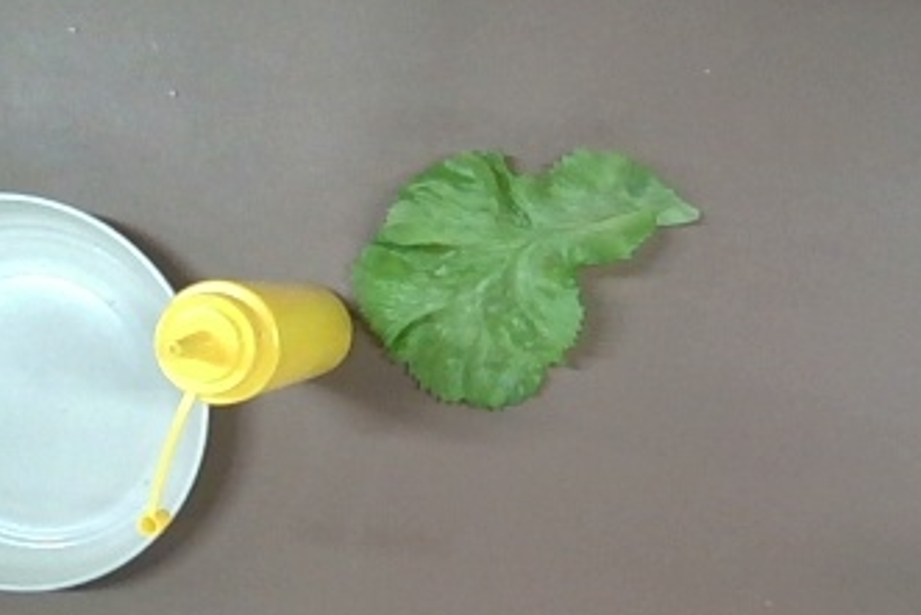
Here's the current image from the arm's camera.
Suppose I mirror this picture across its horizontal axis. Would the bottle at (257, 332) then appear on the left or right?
left
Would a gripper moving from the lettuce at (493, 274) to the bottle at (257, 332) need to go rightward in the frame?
no
